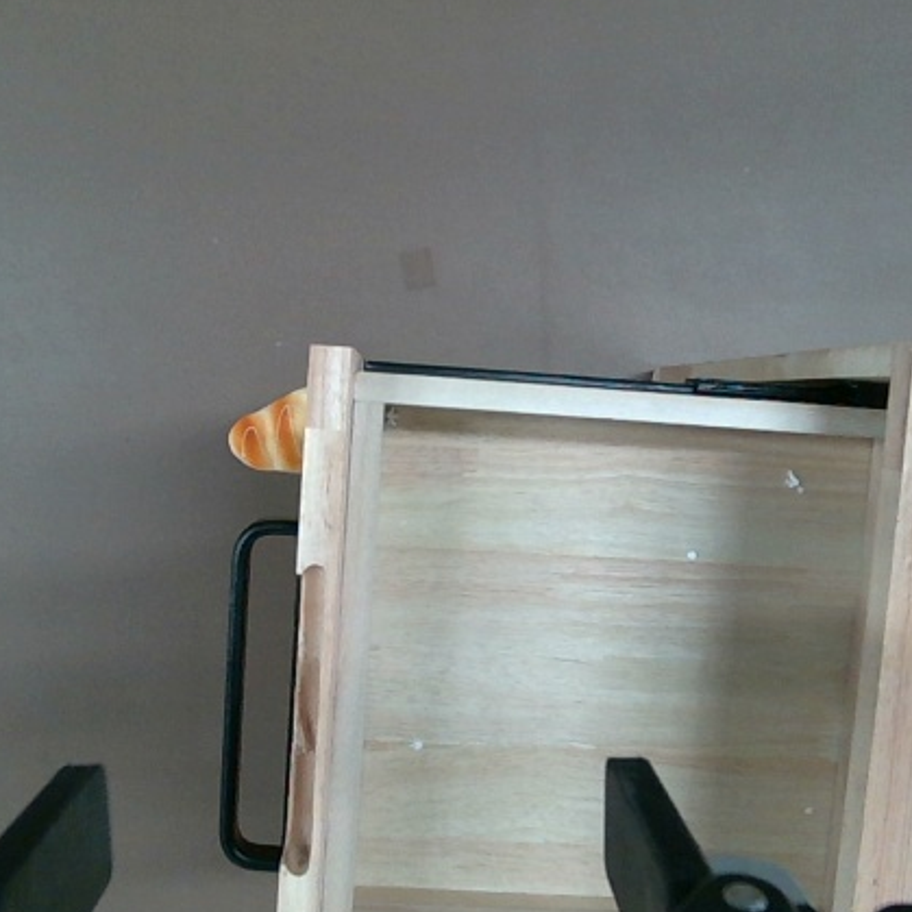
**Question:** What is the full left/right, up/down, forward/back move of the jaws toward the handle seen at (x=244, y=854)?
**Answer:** 68 millimetres to the left; 174 millimetres down; 217 millimetres forward

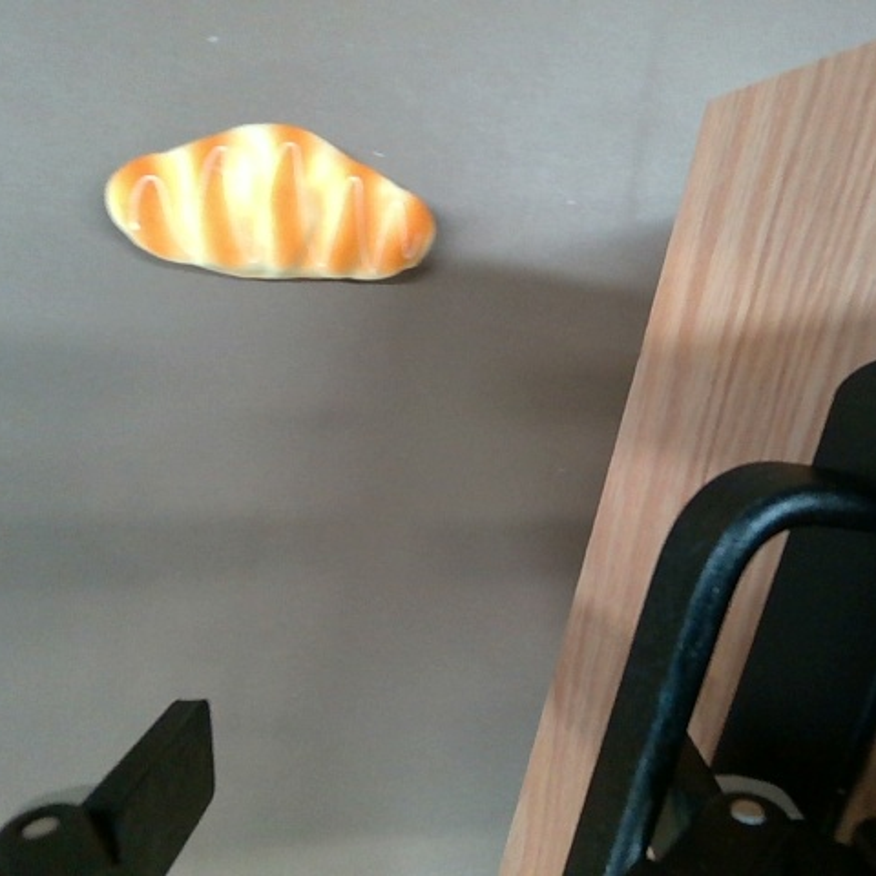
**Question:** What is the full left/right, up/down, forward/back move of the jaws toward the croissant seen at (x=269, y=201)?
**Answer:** 68 millimetres to the left; 130 millimetres up; 148 millimetres forward

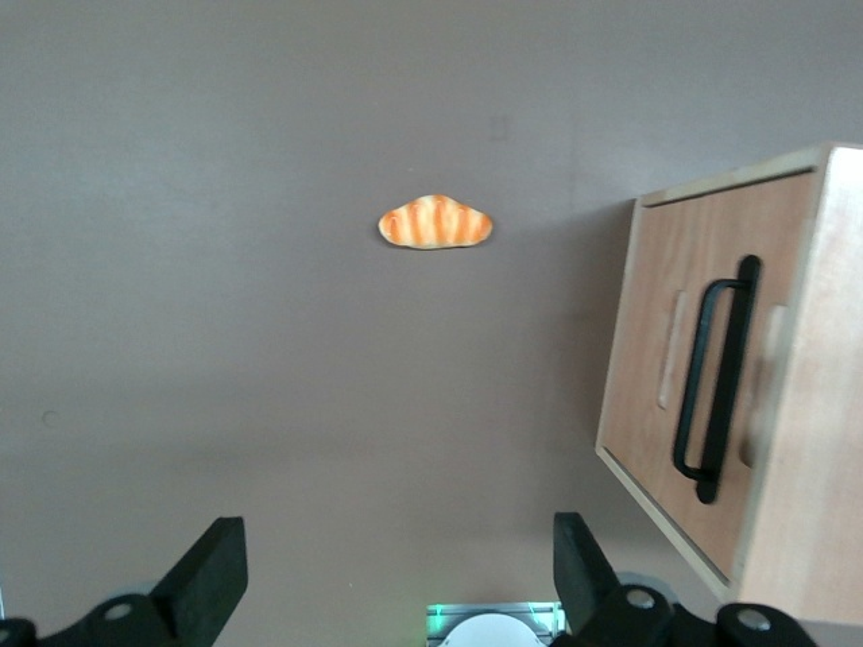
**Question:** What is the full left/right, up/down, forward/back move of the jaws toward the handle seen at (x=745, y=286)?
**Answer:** 255 millimetres to the right; 46 millimetres up; 253 millimetres forward

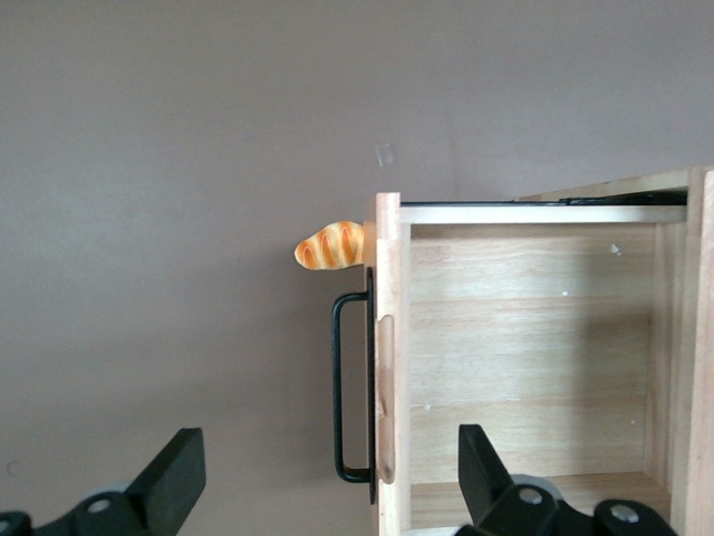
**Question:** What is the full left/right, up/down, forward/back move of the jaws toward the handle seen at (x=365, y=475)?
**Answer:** 17 millimetres to the right; 153 millimetres down; 185 millimetres forward

